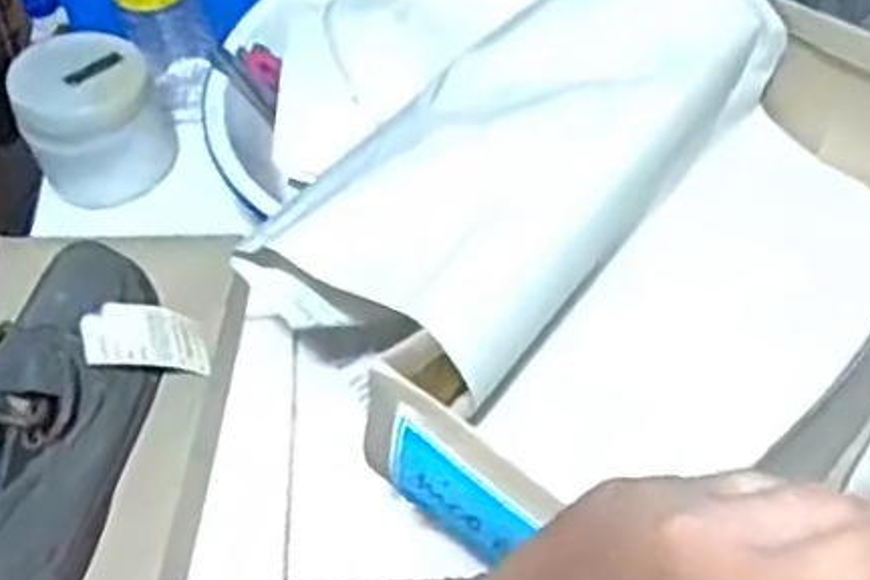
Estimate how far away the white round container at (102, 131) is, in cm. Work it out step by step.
Edge pixels: (60, 33), (125, 203)
True size ≈ 13.2 cm
Size in pixels = sqrt((125 - 60)^2 + (203 - 33)^2) = 182 px
Focal length ≈ 1140 px
Depth = focal length * true size / size in pixels = 1140 * 13.2 / 182 = 82.7 cm
